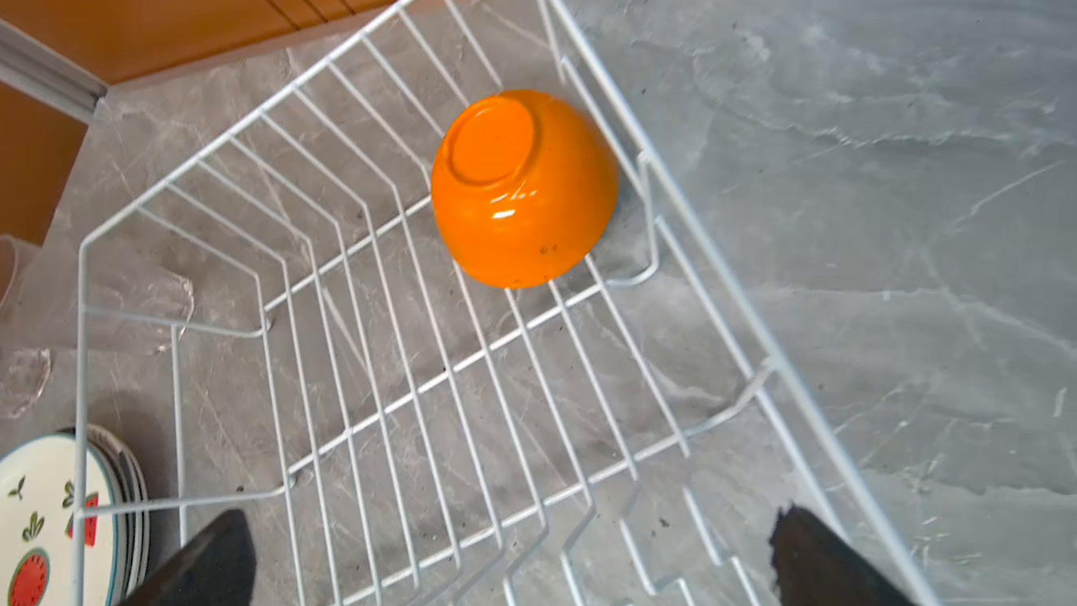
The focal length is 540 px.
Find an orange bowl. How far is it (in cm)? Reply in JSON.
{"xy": [524, 187], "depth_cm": 27.9}
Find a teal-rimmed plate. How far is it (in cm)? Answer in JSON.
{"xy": [2, 549], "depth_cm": 40.2}
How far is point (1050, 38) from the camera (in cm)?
27.4
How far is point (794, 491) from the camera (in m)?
0.252
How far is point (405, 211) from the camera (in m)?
0.397
